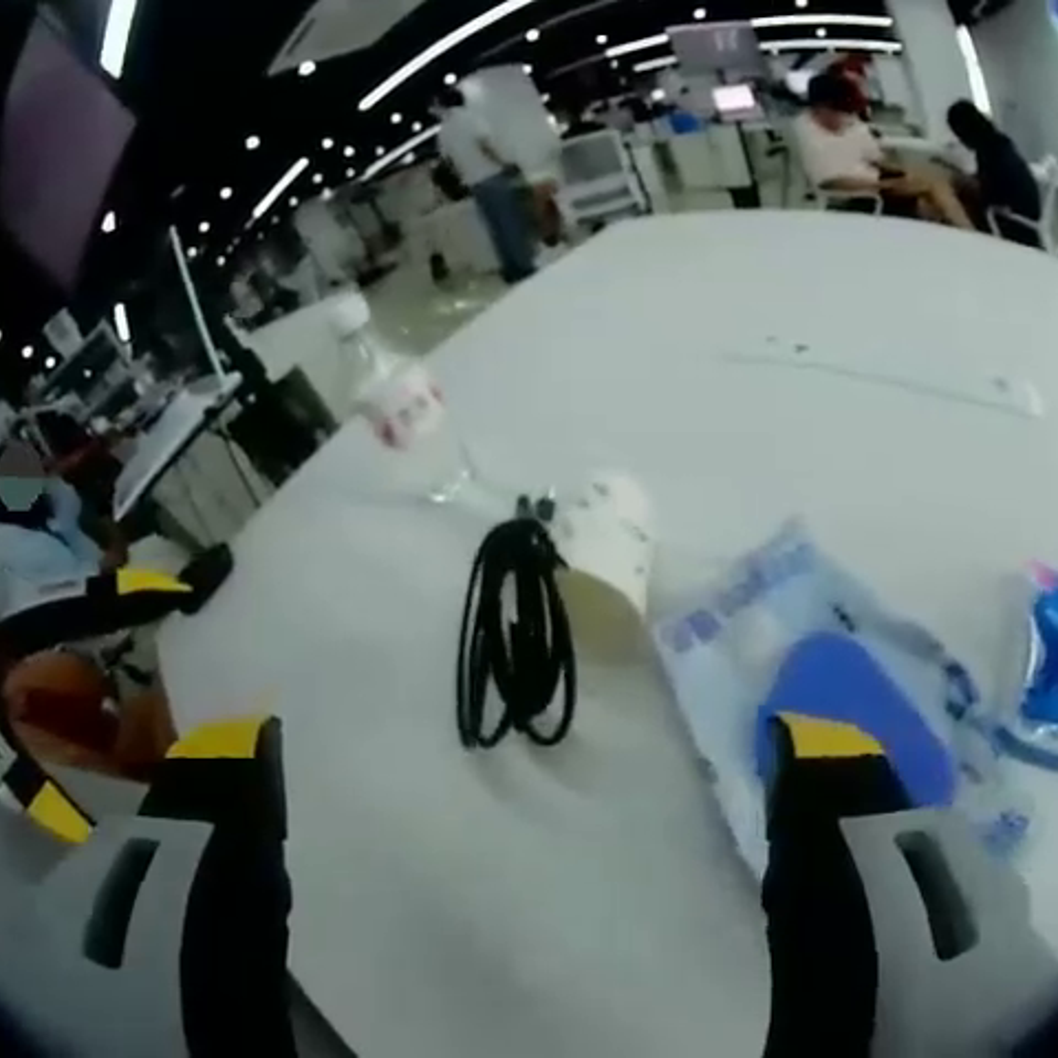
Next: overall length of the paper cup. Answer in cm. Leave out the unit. 9.6
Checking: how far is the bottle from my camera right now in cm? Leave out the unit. 31.6
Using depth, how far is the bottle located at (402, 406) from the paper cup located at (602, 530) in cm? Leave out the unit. 18.0
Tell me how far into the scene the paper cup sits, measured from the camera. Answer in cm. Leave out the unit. 21.3
